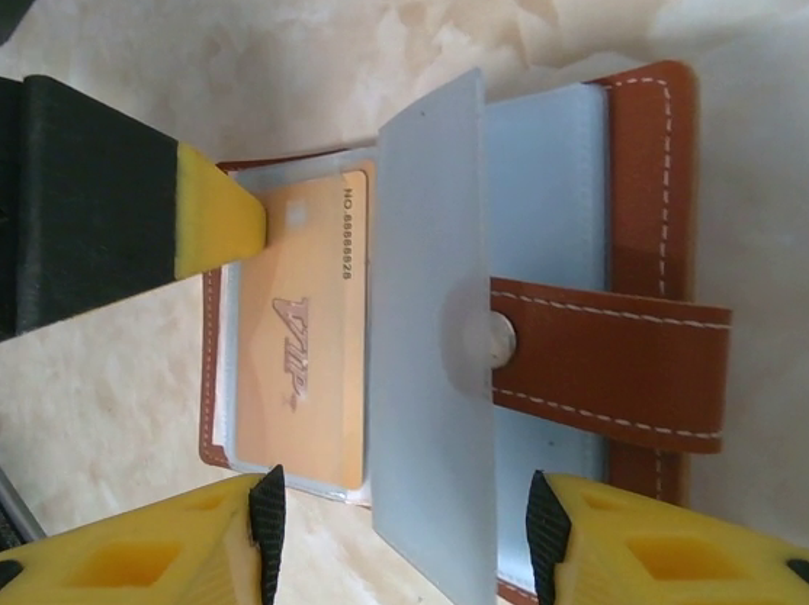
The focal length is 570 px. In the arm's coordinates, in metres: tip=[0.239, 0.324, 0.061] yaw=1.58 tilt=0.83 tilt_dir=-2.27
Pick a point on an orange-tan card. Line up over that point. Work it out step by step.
Orange-tan card: at (299, 340)
Where the gripper would land: (510, 458)
Offset right in the picture ≈ -0.069 m
Offset up in the picture ≈ 0.023 m
Picture right, in the arm's axes = (cos(yaw), sin(yaw)) = (cos(1.58), sin(1.58)) = (-0.009, 1.000)
Picture up, in the arm's axes = (-sin(yaw), cos(yaw)) = (-1.000, -0.009)
Move = offset right × picture right + offset up × picture up = -0.069 × (-0.009, 1.000) + 0.023 × (-1.000, -0.009) = (-0.022, -0.069) m
Target = tip + move = (0.239, 0.324) + (-0.022, -0.069) = (0.217, 0.255) m
Length of the move = √((-0.022)² + (-0.069)²) = 0.072 m
Lined up to begin with (within 0.02 m)? 0.072 ≥ 0.02, so no
